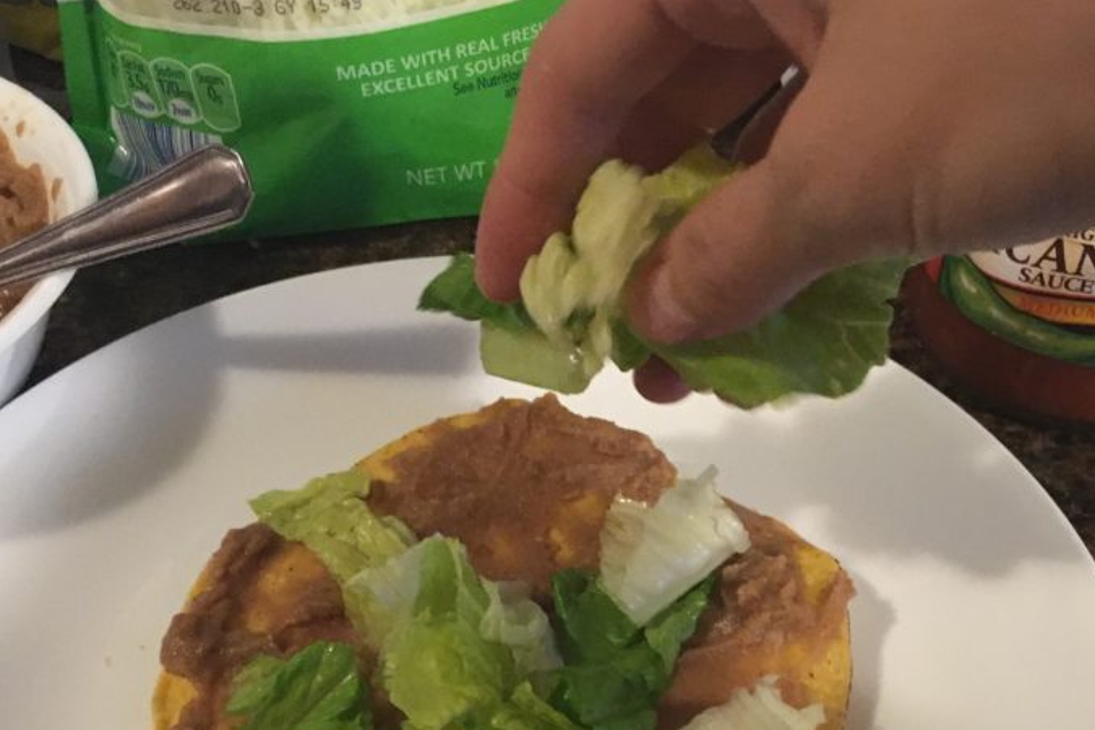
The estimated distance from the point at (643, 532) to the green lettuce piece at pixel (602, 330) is 6.7 cm.
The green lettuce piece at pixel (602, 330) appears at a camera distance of 36.3 cm.
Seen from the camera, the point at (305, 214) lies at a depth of 52.9 cm.
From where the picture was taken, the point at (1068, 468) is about 47.8 cm away.
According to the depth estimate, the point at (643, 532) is 41.7 cm from the camera.
